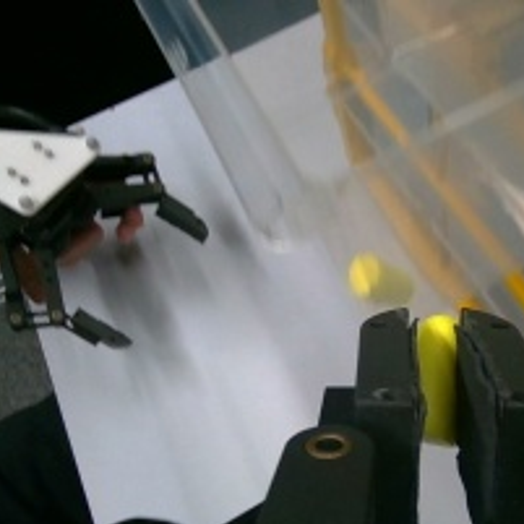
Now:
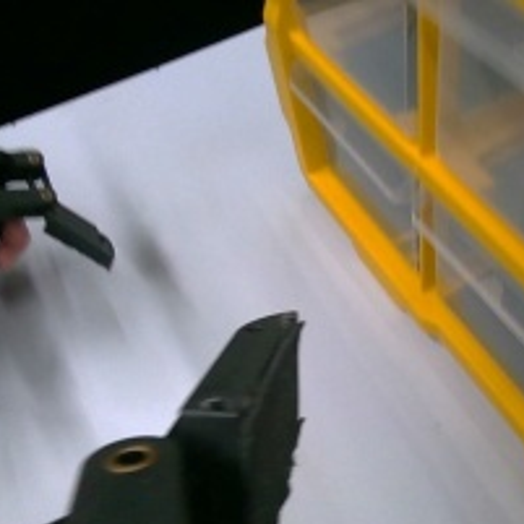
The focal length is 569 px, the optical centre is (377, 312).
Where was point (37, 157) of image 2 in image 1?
[150, 157]
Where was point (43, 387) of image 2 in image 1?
[157, 331]
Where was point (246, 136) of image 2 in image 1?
[303, 123]
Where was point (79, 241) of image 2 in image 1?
[181, 222]
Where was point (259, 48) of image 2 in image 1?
[313, 36]
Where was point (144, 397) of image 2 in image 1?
[231, 341]
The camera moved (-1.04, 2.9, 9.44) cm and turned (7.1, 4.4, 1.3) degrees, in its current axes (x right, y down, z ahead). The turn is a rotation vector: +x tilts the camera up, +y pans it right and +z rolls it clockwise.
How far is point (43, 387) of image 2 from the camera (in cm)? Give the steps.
Match in image 1: (157, 331)
Lens distortion: small
Corrected for the turn = (157, 331) rotated by (-7.1, -4.4, -1.3) degrees = (103, 410)
Shift in x = 103 - 43 = 60 px
Pixels from centre = 103 - 377 = -274 px
Depth = (focal length * move right - pixels from centre * move ahead) / shift = (569 * (-1.04) - (-274) * 9.44) / 60 = (-591.76 - (-2586.56)) / 60 = 1994.8 / 60 = 33.2 cm
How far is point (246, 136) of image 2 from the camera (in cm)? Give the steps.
Match in image 1: (303, 123)
Lens distortion: small
Corrected for the turn = (303, 123) rotated by (-7.1, -4.4, -1.3) degrees = (258, 199)
Shift in y = 199 - 136 = 63 px
Pixels from centre = 199 - 312 = -113 px
Depth = (focal length * move down - pixels from centre * move ahead) / shift = (569 * 2.9 - (-113) * 9.44) / 63 = (1650.1 - (-1066.72)) / 63 = 2716.82 / 63 = 43.1 cm
